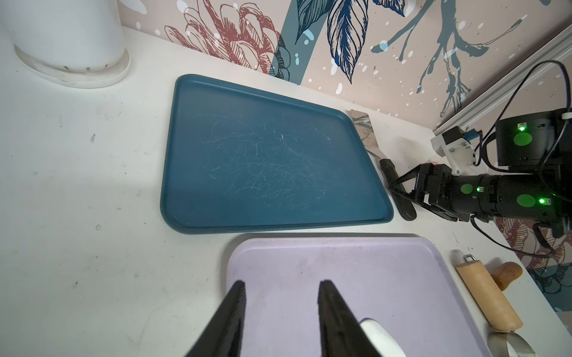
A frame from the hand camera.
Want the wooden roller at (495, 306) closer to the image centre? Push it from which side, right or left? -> Right.
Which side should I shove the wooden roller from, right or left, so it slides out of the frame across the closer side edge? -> Left.
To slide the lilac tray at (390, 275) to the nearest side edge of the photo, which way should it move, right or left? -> Right.
